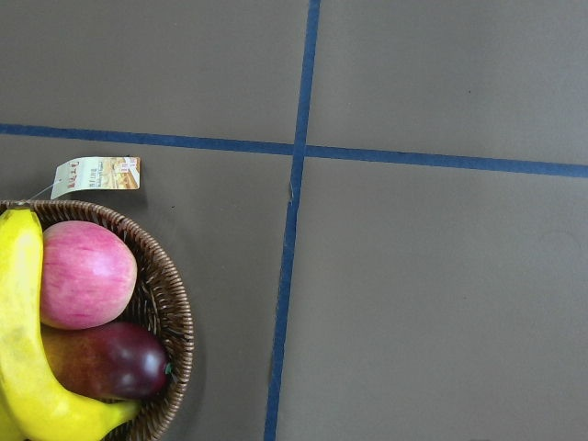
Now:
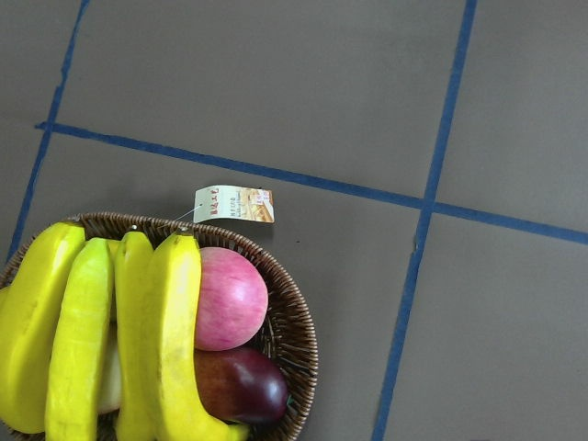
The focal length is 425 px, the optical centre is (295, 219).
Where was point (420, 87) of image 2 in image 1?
[278, 28]
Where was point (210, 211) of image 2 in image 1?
[68, 185]
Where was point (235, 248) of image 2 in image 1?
[99, 220]
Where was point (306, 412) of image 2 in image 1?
[185, 378]
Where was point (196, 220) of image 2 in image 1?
[53, 197]
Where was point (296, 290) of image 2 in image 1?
[162, 255]
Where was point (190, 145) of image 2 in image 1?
[51, 121]
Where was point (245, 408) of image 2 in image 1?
[117, 382]
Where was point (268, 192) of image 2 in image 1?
[136, 159]
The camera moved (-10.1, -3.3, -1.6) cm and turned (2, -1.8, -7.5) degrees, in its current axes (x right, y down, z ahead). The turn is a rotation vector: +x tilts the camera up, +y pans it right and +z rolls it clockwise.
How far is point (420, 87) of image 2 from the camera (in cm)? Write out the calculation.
In image 1: (278, 28)
Lens distortion: small
Without the rotation = (278, 28) rotated by (-2, 1.8, 7.5) degrees = (315, 46)
Parallax in x = 315 - 420 = -105 px
Pixels from centre = 315 - 295 = 20 px
Depth = (focal length · move right - pixels from centre · move ahead) / parallax = (425 · (-10.1) - 20 · (-1.6)) / (-105) = (-4292.5 - (-32)) / (-105) = -4260.5 / (-105) = 40.6 cm
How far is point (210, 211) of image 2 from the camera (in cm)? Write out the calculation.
In image 1: (68, 185)
Lens distortion: small
Without the rotation = (68, 185) rotated by (-2, 1.8, 7.5) degrees = (91, 172)
Parallax in x = 91 - 210 = -119 px
Pixels from centre = 91 - 295 = -204 px
Depth = (focal length · move right - pixels from centre · move ahead) / parallax = (425 · (-10.1) - (-204) · (-1.6)) / (-119) = (-4292.5 - 326.4) / (-119) = -4618.9 / (-119) = 38.8 cm
